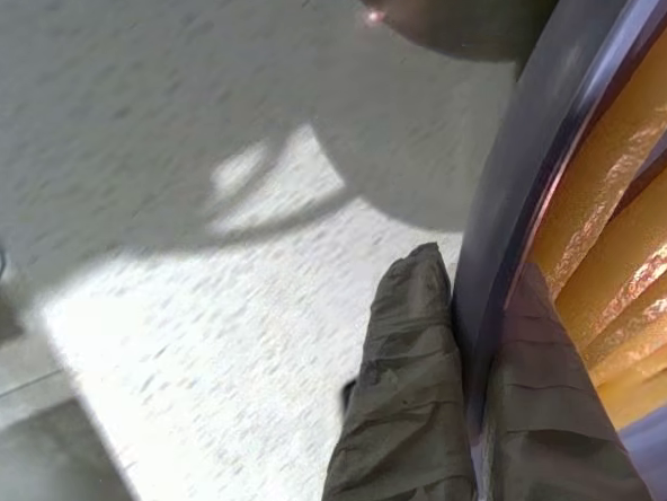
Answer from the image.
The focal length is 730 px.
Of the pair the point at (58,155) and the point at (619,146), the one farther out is the point at (58,155).
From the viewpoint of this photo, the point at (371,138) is 25.2 centimetres away.
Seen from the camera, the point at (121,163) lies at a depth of 21.8 centimetres.
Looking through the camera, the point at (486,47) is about 25.1 centimetres away.
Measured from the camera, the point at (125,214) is 22.9 centimetres away.
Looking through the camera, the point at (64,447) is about 136.2 centimetres away.
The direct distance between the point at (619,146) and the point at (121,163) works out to 14.3 centimetres.
